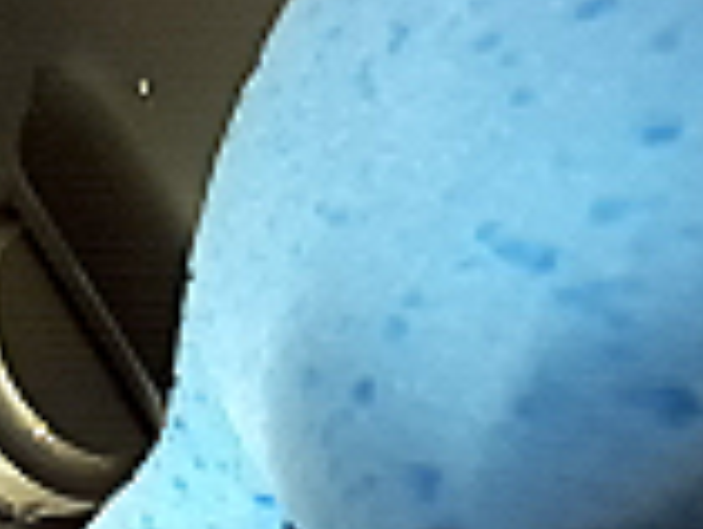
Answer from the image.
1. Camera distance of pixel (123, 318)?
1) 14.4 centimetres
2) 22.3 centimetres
2)
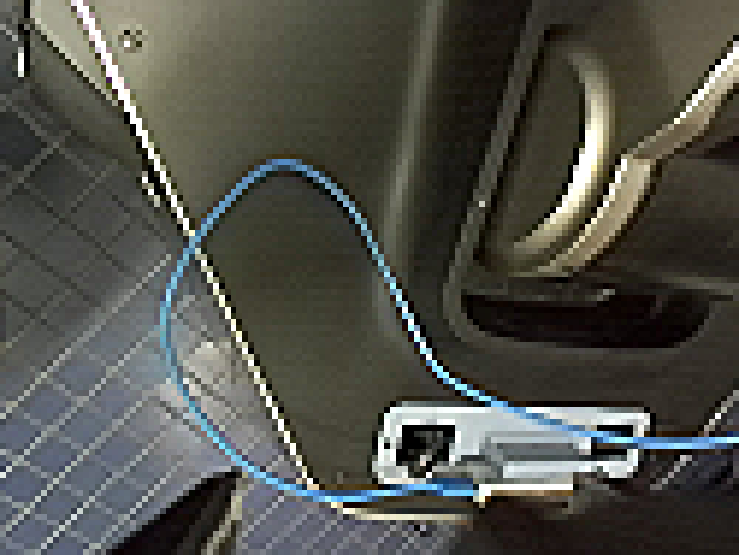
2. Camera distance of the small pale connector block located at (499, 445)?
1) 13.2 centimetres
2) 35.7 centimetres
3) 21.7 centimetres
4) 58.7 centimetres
2)
